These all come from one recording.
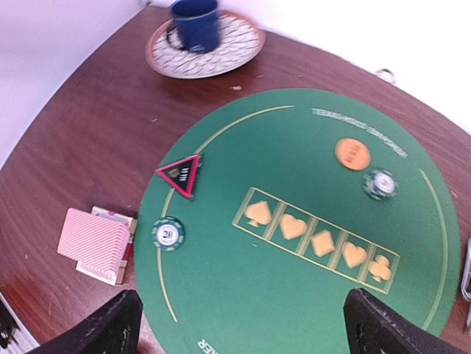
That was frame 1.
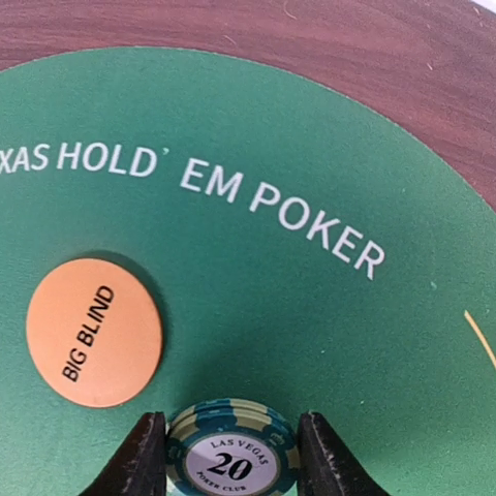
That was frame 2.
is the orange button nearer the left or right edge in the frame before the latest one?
right
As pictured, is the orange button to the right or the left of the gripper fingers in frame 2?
left
